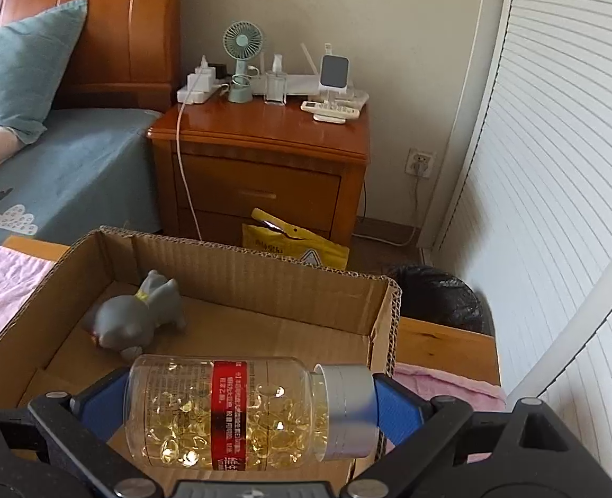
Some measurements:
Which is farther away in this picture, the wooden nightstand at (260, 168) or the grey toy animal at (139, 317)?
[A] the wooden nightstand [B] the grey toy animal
[A]
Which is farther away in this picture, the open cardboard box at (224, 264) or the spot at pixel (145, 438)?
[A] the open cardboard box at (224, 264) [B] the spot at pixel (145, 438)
[A]
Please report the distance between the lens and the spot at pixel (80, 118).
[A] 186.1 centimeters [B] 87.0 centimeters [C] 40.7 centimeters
[B]
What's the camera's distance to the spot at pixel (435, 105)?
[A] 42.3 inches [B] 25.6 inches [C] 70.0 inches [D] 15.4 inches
[A]
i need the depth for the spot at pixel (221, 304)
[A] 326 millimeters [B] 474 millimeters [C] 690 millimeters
[A]
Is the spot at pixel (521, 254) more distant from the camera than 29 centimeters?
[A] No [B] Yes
[B]
